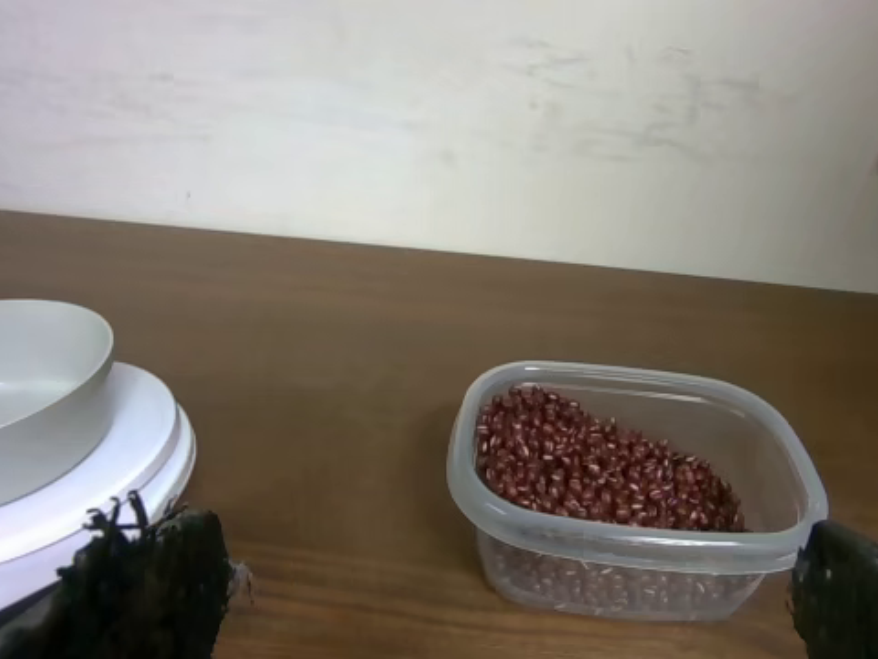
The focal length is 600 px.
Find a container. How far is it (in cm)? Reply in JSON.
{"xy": [575, 566], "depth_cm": 24.4}
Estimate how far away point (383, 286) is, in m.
0.545
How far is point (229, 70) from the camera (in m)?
0.552
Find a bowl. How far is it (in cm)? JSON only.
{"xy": [26, 348], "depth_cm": 30.6}
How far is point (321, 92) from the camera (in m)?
0.559
